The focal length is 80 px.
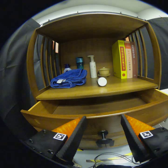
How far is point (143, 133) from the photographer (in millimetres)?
47

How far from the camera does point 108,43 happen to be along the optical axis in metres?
0.53

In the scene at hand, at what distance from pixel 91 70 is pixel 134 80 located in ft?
1.06

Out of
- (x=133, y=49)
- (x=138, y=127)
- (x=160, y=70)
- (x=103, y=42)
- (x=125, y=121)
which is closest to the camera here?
(x=138, y=127)

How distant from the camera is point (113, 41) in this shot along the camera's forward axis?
518 mm

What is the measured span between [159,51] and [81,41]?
56.2cm

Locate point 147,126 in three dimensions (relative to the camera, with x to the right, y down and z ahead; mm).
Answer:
(85, 71, 63)

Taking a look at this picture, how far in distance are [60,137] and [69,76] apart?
1.178ft

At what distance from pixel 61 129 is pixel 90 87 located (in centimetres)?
26.1

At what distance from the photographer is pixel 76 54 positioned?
59.6 centimetres

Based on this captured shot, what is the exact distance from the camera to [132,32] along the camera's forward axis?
0.32 m

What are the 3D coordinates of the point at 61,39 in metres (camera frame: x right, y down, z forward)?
(-0.203, -0.391, 0.480)

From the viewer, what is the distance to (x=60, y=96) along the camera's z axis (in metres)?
0.29

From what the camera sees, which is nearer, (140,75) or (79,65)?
(140,75)

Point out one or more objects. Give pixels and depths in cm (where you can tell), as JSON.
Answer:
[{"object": "pulled-out brown wooden drawer", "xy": [100, 112]}, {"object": "white cylindrical tube", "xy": [102, 81], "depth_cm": 32.7}, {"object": "folded blue towel", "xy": [68, 79], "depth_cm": 38.3}, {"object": "wooden countertop", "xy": [114, 89], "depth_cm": 26.7}]

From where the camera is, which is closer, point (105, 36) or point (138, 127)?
point (138, 127)

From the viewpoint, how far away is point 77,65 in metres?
0.57

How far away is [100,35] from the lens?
0.47m
